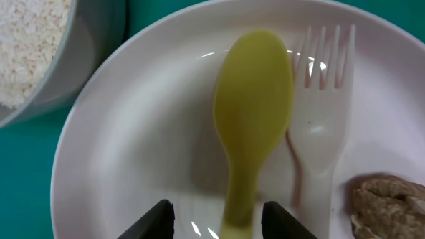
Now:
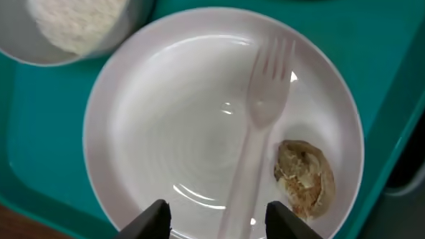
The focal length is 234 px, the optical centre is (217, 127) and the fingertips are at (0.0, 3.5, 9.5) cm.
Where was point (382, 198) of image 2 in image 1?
out of view
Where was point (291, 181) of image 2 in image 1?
out of view
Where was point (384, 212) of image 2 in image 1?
out of view
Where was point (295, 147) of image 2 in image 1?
[384, 189]
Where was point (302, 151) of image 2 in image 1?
[399, 195]
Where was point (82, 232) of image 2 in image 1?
out of view
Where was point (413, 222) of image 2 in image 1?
out of view
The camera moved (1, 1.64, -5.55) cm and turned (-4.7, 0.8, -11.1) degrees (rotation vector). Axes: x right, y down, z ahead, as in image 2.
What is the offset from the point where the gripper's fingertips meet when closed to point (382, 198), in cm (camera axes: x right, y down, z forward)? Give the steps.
In image 1: out of view, so can't triangulate
Depth ≈ 14.4 cm
Right of the camera ≈ 10.3 cm
Down from the camera ≈ 4.5 cm
Offset = (right, down, depth) − fingertips = (10.3, 4.5, 14.4) − (0.0, 3.5, 9.5) = (10.3, 1.0, 4.9) cm
If I closed now, would that point be between the fingertips? no
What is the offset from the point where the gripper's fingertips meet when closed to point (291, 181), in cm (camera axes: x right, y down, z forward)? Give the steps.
In image 1: out of view, so can't triangulate
Depth ≈ 15.3 cm
Right of the camera = (x − centre x) × depth / focal length = (291 − 217) × 15.3 / 234 = 4.8 cm
Down from the camera = (y − centre y) × depth / focal length = (181 − 127) × 15.3 / 234 = 3.5 cm
Offset = (right, down, depth) − fingertips = (4.8, 3.5, 15.3) − (0.0, 3.5, 9.5) = (4.8, 0.0, 5.8) cm
If I closed now, would that point be between the fingertips? no
